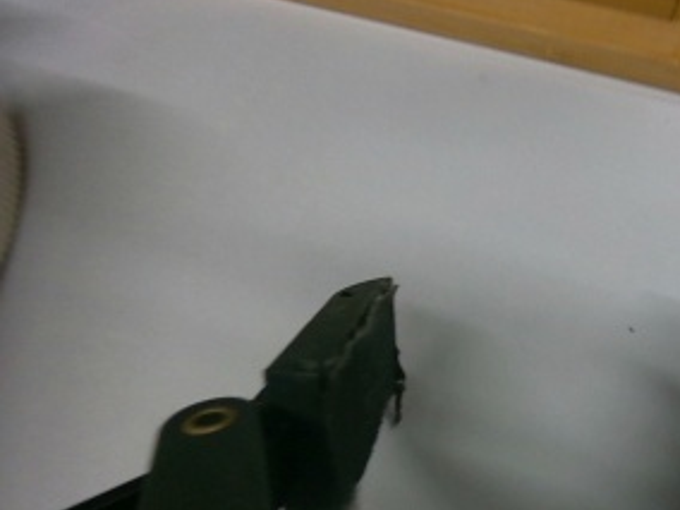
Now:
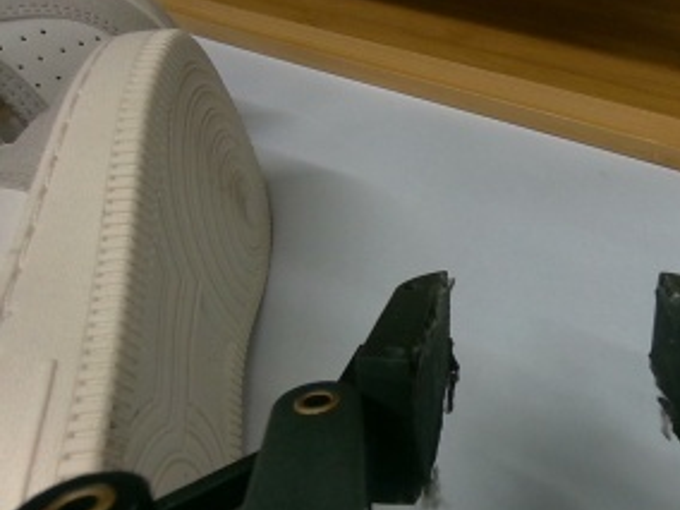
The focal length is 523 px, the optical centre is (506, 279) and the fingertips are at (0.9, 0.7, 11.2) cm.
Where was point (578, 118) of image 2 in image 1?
[448, 6]
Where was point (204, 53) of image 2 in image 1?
out of view
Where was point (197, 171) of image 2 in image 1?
out of view
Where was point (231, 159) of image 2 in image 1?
out of view
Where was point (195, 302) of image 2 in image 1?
out of view
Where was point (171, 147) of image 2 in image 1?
out of view
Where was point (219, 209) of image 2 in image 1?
out of view
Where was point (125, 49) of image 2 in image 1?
out of view
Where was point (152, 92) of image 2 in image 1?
out of view
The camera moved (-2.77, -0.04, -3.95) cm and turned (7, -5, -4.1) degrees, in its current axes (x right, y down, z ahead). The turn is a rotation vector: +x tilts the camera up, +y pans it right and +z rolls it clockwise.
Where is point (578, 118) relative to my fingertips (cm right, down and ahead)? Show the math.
Match in image 1: (448, 6)
Lens distortion: small
Without the rotation = (448, 6) rotated by (-7, 5, 4.1) degrees = (512, 82)
Parallax in x = 512 - 578 = -66 px
Pixels from centre = 512 - 506 = 6 px
Depth = (focal length * move right - pixels from centre * move ahead) / parallax = (523 * (-2.77) - 6 * (-3.95)) / (-66) = (-1448.71 - (-23.7)) / (-66) = -1425.01 / (-66) = 21.6 cm
Right of the camera = (x - centre x) * depth / focal length = (578 - 506) * 21.6 / 523 = 3.0 cm
Down from the camera = (y - centre y) * depth / focal length = (118 - 279) * 21.6 / 523 = -6.6 cm
Offset = (right, down, depth) - fingertips = (3.0, -6.6, 21.6) - (0.9, 0.7, 11.2) = (2.1, -7.3, 10.4) cm
Between the fingers? no
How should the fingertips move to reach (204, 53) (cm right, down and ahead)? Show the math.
Match in image 1: out of view, so can't triangulate
Depth ≈ 14.9 cm
Right of the camera = (x - centre x) * depth / focal length = (204 - 506) * 14.9 / 523 = -8.6 cm
Down from the camera = (y - centre y) * depth / focal length = (53 - 279) * 14.9 / 523 = -6.4 cm
Offset = (right, down, depth) - fingertips = (-8.6, -6.4, 14.9) - (0.9, 0.7, 11.2) = (-9.5, -7.1, 3.7) cm
Between the fingers? no
